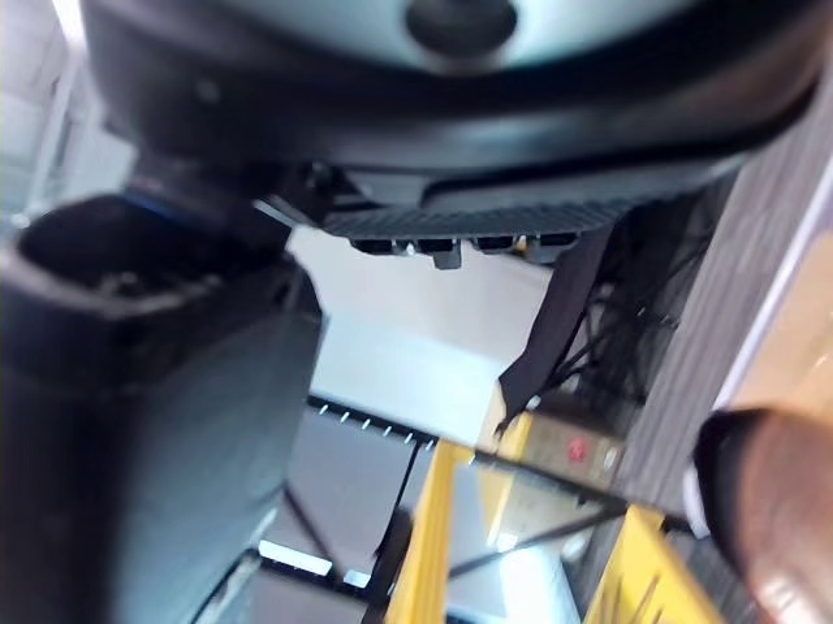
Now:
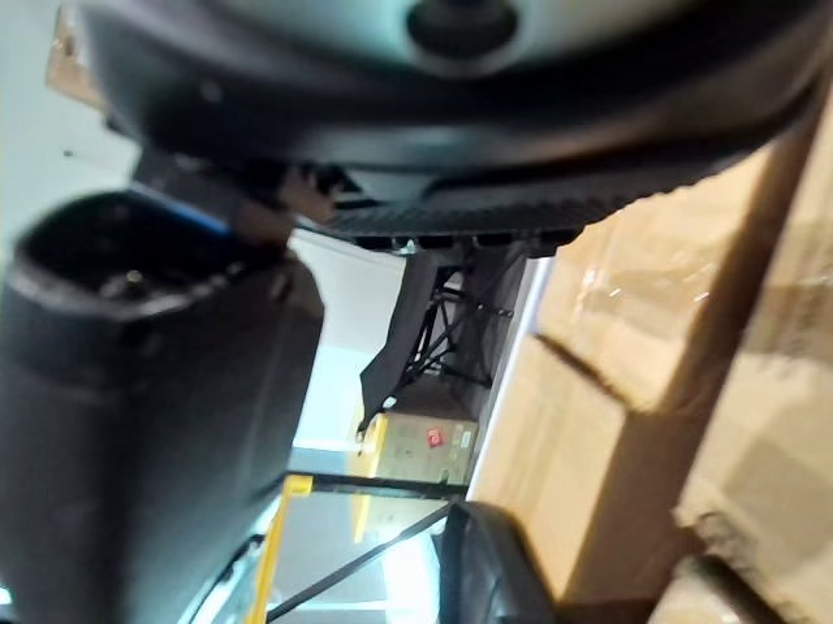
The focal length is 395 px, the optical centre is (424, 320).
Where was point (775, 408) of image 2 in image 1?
out of view
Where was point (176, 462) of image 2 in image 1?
on the gripper
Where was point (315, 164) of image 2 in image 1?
on the gripper
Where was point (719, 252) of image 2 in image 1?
out of view
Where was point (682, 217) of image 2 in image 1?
out of view
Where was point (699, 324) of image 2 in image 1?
out of view
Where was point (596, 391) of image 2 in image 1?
out of view
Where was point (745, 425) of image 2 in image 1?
out of view
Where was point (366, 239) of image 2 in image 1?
on the gripper
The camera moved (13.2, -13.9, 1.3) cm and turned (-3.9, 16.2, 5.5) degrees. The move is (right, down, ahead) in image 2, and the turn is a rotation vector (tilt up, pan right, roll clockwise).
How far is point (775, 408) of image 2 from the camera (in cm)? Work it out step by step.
Same point in image 1: out of view, so can't triangulate
Depth by eye ≈ 18.6 cm
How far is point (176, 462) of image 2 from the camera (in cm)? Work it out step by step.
Same point in image 1: it moves with the camera, so can't triangulate
Depth by eye ≈ 5.8 cm
